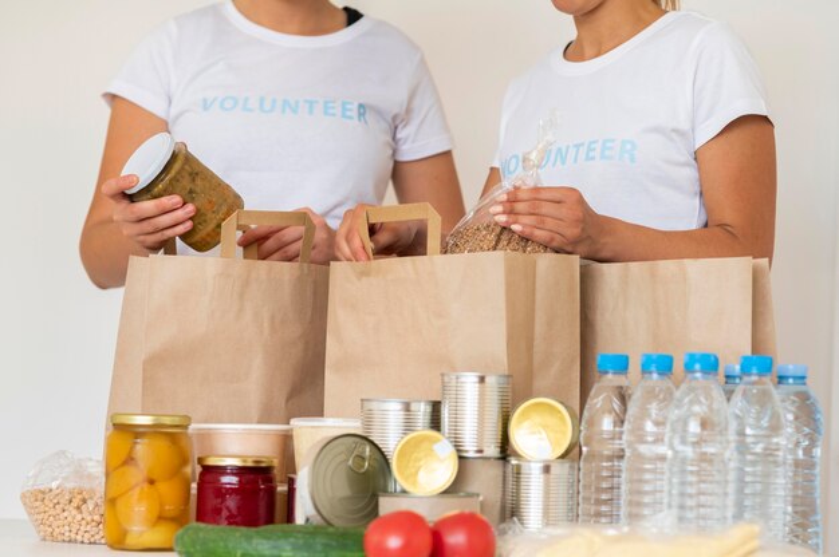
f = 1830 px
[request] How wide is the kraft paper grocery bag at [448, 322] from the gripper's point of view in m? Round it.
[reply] 0.3m.
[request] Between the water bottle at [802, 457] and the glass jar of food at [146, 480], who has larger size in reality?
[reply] The water bottle.
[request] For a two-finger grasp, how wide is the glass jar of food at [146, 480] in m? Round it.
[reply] 0.1m.
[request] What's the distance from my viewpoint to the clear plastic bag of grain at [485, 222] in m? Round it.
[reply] 2.3m.
